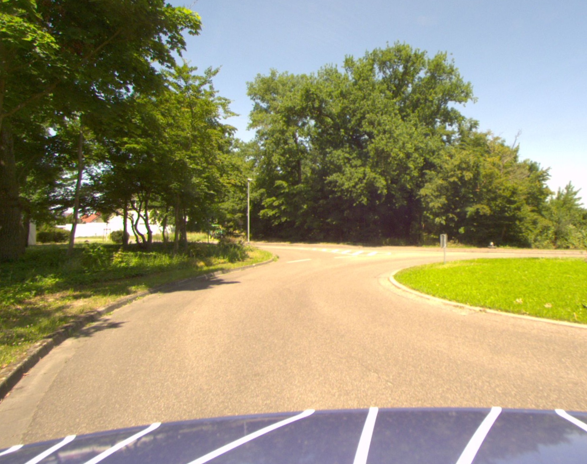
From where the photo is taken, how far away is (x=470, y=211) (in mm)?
24935

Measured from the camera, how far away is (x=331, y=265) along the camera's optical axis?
1568cm

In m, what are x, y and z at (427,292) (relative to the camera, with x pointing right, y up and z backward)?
(3.13, -1.40, -7.92)

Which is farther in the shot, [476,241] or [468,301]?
[476,241]

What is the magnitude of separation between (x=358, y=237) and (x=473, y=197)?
1186 cm

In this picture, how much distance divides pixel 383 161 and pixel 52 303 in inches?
928

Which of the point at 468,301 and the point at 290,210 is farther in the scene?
the point at 290,210

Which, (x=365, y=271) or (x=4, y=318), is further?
(x=365, y=271)

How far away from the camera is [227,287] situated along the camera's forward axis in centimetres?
1124

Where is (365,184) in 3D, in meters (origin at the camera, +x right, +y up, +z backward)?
(6.88, 4.39, -32.67)

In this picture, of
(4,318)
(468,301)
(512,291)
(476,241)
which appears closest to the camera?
(468,301)

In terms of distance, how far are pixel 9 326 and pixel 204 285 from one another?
5354 millimetres

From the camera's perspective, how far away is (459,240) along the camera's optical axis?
90.8 ft

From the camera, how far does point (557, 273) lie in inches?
333

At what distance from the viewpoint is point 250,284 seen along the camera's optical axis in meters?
11.5

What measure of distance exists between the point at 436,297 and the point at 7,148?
1459 cm

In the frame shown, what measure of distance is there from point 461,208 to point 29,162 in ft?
87.1

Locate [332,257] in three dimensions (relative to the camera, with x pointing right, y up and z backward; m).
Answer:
(2.39, -1.40, -20.50)

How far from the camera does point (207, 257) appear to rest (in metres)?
17.0

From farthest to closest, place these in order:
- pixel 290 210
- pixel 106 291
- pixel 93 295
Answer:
pixel 290 210, pixel 106 291, pixel 93 295

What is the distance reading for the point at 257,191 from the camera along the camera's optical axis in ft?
128

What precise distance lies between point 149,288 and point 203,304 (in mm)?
2551

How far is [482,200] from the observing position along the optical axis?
24.3 m
